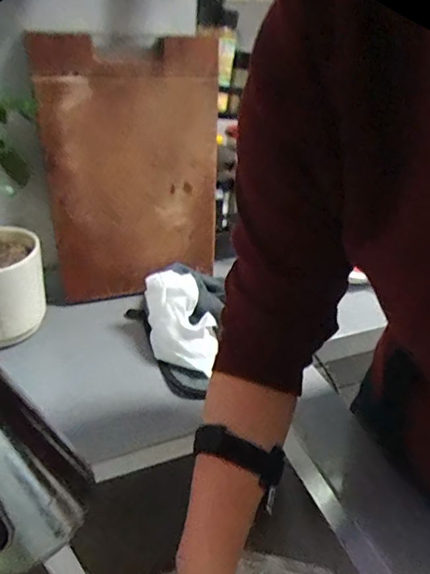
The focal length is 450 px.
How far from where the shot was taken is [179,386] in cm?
54.6

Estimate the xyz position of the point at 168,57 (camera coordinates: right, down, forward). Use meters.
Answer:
(-0.061, -0.300, 0.590)

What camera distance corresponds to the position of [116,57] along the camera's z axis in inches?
22.40

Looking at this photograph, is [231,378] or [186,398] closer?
[231,378]

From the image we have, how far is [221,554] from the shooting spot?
1.129 ft

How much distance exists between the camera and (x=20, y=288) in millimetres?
569

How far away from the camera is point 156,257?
0.70 metres

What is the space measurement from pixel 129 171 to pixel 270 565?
0.49 metres

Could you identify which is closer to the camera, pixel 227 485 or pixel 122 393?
pixel 227 485

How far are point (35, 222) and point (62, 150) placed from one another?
191 mm

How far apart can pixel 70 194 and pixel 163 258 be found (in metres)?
0.17

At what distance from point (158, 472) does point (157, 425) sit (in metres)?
0.05

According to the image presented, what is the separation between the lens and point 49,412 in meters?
0.51

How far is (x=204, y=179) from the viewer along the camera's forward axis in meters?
0.67

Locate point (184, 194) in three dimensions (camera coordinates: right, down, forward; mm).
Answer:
(-44, -137, 666)

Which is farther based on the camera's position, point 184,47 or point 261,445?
point 184,47

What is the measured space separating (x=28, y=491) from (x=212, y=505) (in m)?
0.24

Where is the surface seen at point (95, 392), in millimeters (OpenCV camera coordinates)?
(-144, 127, 545)

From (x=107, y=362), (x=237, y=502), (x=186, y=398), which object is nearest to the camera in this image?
(x=237, y=502)

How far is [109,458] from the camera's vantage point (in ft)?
1.52

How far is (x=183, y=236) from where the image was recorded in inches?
27.56

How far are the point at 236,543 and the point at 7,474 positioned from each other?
0.26m

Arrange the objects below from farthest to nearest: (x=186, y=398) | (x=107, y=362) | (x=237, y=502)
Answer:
(x=107, y=362) → (x=186, y=398) → (x=237, y=502)
